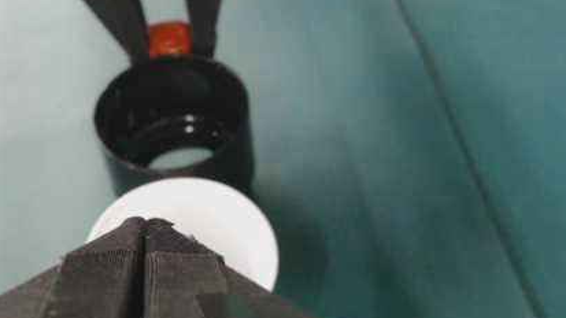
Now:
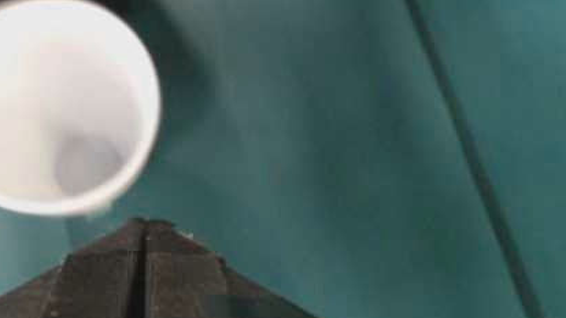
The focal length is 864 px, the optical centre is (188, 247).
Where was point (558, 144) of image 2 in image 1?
out of view
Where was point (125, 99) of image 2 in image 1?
[241, 266]
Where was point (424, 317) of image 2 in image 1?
out of view
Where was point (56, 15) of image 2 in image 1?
[193, 186]
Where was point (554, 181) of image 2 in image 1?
out of view
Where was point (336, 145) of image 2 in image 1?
out of view
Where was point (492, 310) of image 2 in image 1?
out of view
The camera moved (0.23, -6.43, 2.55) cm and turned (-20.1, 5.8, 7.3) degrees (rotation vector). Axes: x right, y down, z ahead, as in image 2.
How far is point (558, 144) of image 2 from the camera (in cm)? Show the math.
In image 1: out of view, so can't triangulate
Estimated depth ~ 34.8 cm
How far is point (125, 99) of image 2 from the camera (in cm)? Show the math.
In image 1: (241, 266)
Lens distortion: small
Corrected for the turn = (241, 266) rotated by (20.1, -5.8, -7.3) degrees = (135, -49)
Shift in y = -49 - 99 = -148 px
Pixels from centre = -49 - 247 = -296 px
Depth = (focal length * move down - pixels from centre * move ahead) / shift = (864 * (-6.43) - (-296) * 2.55) / (-148) = (-5555.52 - (-754.8)) / (-148) = -4800.72 / (-148) = 32.4 cm
